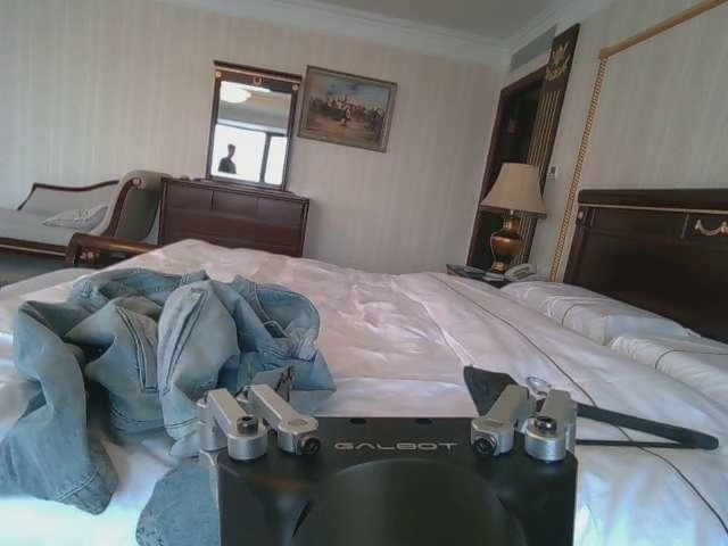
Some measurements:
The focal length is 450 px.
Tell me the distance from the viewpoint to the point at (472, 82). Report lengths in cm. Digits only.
406
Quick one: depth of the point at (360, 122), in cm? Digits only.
403
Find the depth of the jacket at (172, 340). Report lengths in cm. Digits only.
61
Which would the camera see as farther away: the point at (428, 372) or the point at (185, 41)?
point at (185, 41)
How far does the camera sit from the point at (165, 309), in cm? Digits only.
67
